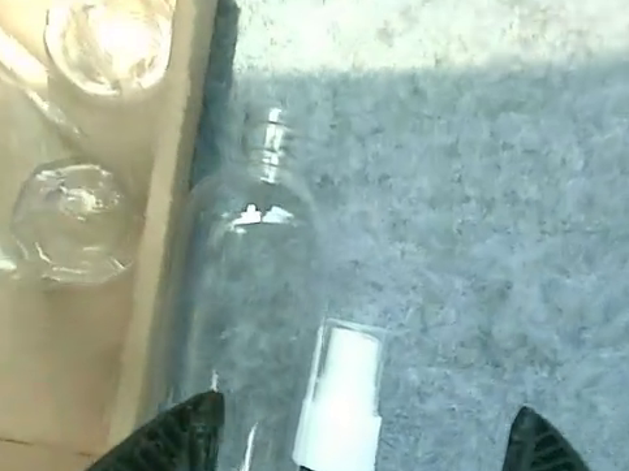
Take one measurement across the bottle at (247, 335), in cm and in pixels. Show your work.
Real size ~ 4.0 cm
Edges: (178, 326), (312, 345)
Size in pixels = sqrt((312 - 178)**2 + (345 - 326)**2) = 135 px
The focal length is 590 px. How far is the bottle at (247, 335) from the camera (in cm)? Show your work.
Depth = focal length * real size / size in pixels = 590 * 4.0 / 135 = 17.5 cm
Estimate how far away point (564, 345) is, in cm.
17.4
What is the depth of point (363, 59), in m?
0.175
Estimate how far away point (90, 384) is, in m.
0.172
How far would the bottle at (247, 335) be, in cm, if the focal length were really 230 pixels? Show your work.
Depth = focal length * real size / size in pixels = 230 * 4.0 / 135 = 6.8 cm
